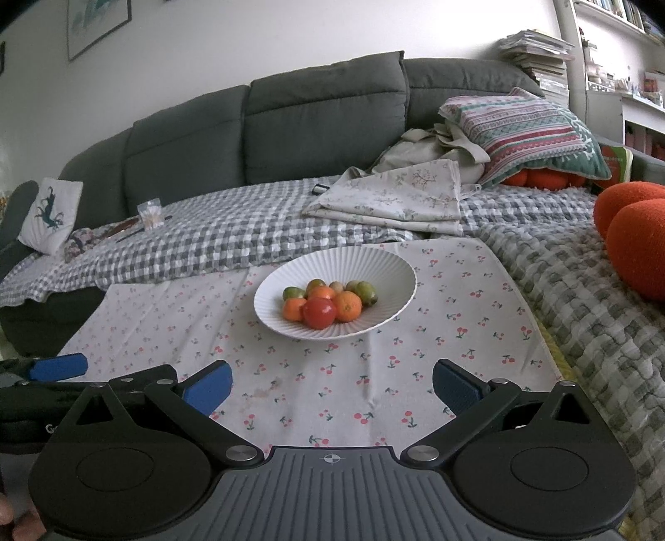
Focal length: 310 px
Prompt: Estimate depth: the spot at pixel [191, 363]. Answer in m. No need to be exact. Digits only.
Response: 0.37

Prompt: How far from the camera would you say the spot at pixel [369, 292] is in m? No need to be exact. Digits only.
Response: 0.40

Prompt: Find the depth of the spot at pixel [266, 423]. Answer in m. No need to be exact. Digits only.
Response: 0.28

